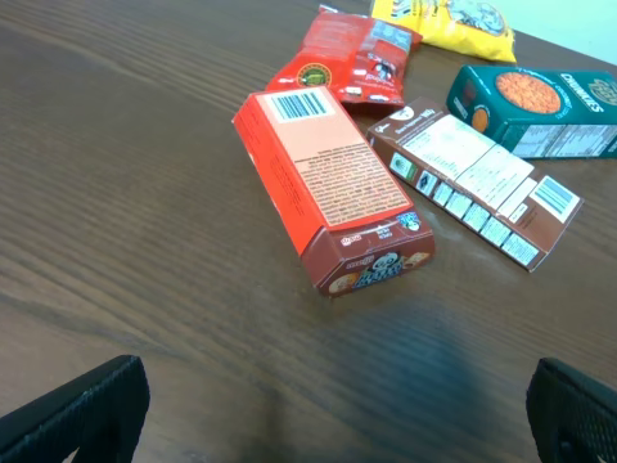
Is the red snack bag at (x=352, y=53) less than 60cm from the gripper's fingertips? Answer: yes
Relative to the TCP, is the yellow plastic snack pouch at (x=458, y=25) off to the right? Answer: yes
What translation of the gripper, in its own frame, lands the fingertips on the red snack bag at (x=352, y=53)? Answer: 0.6in right / 2.1in up / 12.5in forward
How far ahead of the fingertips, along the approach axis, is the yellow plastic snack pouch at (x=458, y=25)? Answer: around 16.3in
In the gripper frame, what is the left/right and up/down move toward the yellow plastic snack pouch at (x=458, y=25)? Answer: 5.0in right / 3.0in up
